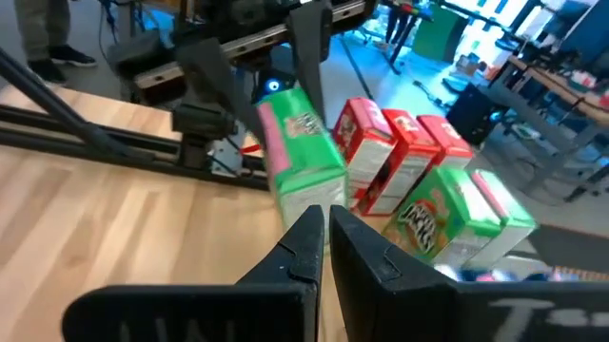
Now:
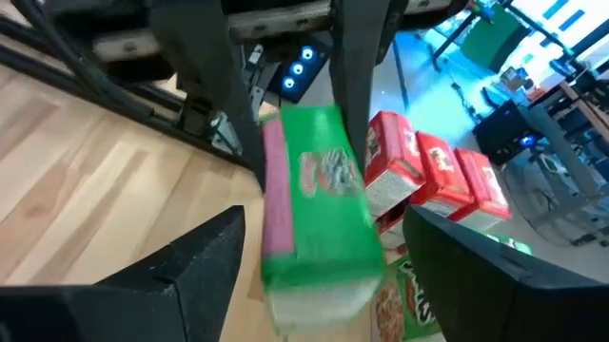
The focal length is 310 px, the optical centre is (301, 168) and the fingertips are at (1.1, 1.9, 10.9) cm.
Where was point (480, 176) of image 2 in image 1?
[440, 130]
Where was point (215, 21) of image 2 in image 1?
[215, 49]
